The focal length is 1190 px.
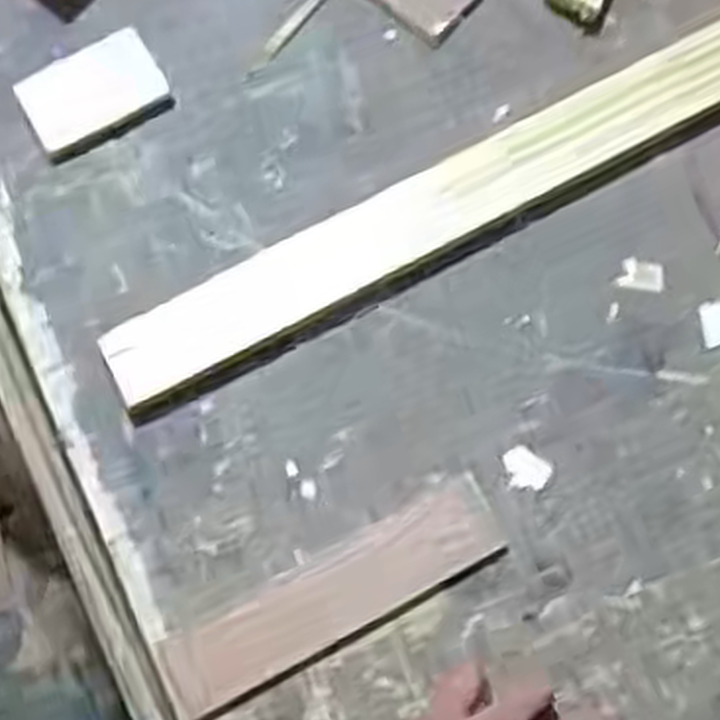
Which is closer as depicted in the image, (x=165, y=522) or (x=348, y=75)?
(x=165, y=522)

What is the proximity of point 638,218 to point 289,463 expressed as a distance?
0.23m

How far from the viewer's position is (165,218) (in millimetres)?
645

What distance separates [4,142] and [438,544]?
321 mm

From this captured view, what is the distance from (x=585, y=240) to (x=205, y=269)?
0.21 metres

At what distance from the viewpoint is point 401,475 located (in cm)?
62.1

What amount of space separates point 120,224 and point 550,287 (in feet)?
0.78

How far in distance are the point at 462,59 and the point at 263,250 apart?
16.3 centimetres

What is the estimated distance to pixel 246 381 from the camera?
0.62 metres

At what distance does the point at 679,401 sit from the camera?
0.64 m

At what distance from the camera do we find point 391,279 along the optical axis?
24.96 inches

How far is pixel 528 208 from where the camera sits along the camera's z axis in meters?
0.65

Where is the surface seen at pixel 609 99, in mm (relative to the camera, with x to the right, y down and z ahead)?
(139, -146, 658)

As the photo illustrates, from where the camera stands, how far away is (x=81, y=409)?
61.4cm

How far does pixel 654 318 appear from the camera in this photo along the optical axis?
646 mm

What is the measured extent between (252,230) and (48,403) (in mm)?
142

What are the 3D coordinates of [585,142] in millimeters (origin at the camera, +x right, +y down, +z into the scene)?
(124, -120, 652)

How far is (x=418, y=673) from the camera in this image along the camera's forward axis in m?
0.60

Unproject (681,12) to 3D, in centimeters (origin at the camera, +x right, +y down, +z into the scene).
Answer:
(18.5, -19.9, 67.4)
